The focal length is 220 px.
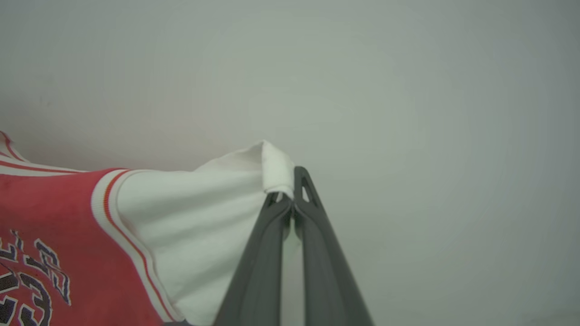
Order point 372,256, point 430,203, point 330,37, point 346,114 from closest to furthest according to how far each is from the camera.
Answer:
point 330,37
point 346,114
point 430,203
point 372,256

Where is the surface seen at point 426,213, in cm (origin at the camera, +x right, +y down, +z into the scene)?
(16.6, 6.4, 26.2)

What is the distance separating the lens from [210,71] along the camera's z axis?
8.74 inches

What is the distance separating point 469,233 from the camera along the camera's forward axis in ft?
0.885

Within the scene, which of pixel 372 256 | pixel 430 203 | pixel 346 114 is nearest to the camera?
pixel 346 114

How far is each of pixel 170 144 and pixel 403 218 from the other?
28.9cm

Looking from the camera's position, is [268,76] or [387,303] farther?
[387,303]

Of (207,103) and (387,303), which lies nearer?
(207,103)

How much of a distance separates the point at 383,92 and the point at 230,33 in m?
0.159

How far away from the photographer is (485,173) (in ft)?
0.791

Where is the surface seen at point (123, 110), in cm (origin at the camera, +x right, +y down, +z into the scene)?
(-18.4, -5.6, 24.1)

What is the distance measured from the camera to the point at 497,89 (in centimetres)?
21.3

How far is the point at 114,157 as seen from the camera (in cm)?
26.1

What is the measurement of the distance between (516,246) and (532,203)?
6.7 cm

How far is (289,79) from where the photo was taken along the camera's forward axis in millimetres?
220

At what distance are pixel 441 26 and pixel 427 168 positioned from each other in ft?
0.469

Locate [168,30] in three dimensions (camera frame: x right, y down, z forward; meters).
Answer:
(-0.118, -0.128, 0.212)

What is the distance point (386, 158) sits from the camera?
242 mm

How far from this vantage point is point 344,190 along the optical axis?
0.847 ft

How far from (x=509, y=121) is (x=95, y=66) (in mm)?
441

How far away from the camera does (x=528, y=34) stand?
20.1cm

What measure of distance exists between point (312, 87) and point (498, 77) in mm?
186

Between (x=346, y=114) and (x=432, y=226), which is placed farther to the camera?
(x=432, y=226)
